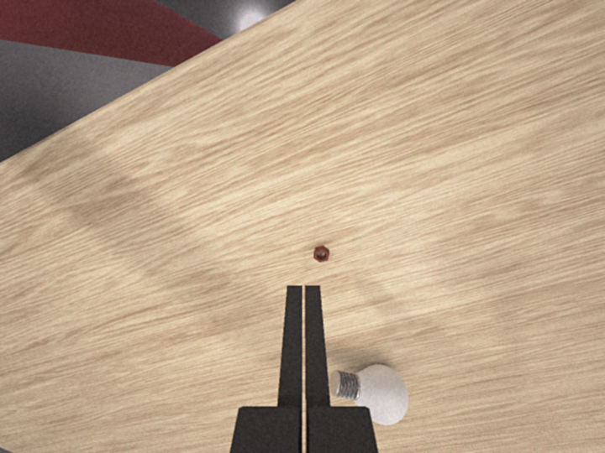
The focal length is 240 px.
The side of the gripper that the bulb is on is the right.
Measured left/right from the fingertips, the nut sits 16 millimeters to the right.
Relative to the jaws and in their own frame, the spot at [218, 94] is 56 millimeters to the left, 92 millimeters up and 82 millimeters forward.
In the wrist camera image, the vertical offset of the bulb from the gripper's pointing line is 187 millimeters down.
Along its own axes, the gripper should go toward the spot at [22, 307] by 300 millimeters to the left and 109 millimeters down.
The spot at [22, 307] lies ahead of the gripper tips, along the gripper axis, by 86 millimeters.
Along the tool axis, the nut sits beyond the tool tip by 75 millimeters.
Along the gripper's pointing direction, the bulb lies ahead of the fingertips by 42 millimeters.
